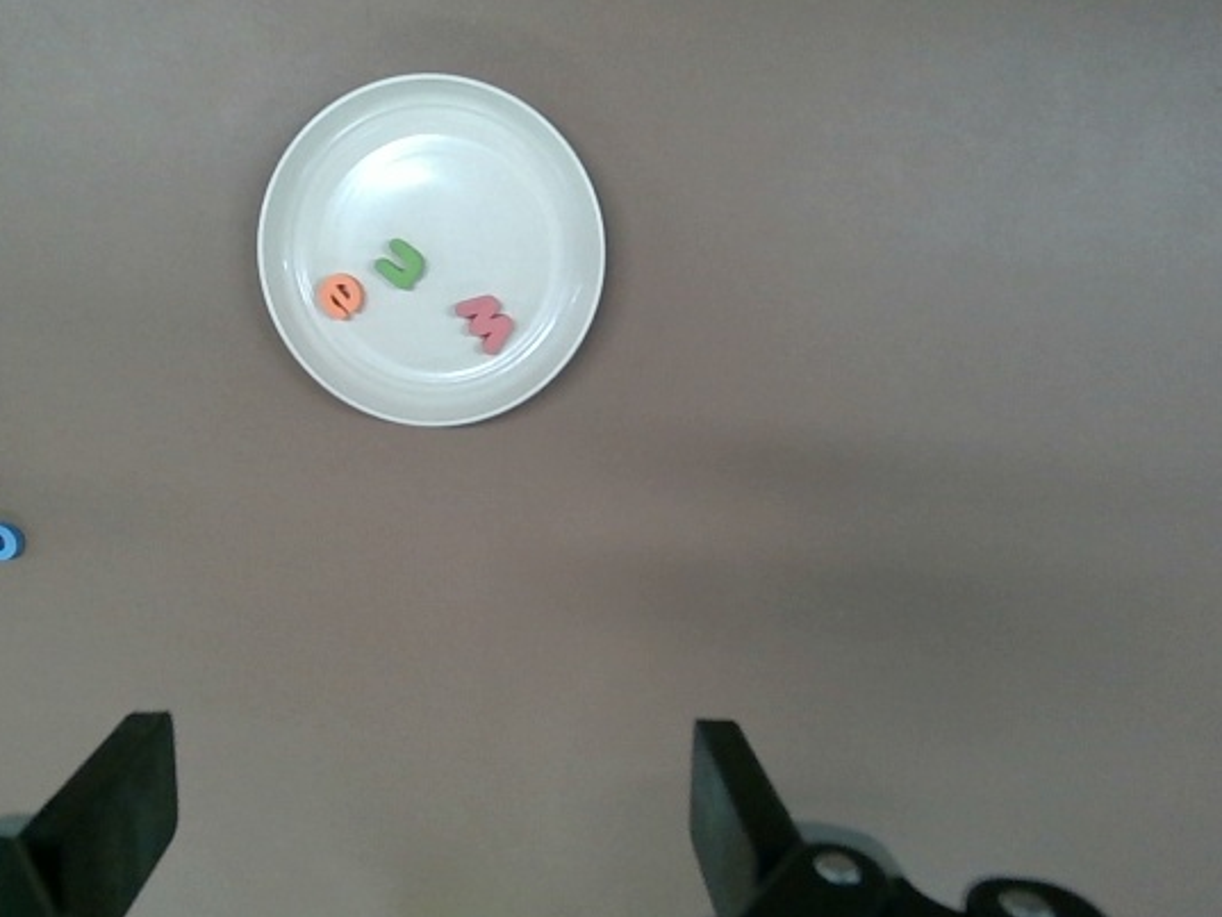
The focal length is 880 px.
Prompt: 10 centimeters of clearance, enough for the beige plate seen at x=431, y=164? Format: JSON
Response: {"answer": false}

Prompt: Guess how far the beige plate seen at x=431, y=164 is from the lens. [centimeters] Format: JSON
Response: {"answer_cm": 51.1}

